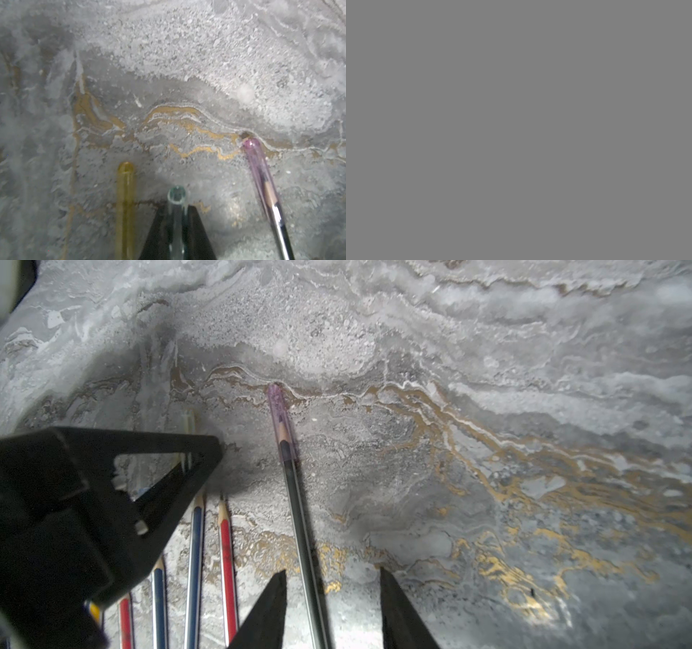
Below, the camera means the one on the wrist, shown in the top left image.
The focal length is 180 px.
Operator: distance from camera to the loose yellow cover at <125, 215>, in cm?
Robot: Its depth is about 9.4 cm.
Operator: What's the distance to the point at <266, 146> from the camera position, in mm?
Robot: It's about 103 mm away.
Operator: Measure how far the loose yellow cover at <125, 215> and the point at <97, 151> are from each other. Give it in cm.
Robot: Around 3.4 cm, point to point.
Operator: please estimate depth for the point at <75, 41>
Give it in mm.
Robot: 90 mm, roughly.
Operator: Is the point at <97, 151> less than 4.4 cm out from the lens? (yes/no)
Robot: No.
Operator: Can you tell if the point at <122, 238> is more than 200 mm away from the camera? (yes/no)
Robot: No.
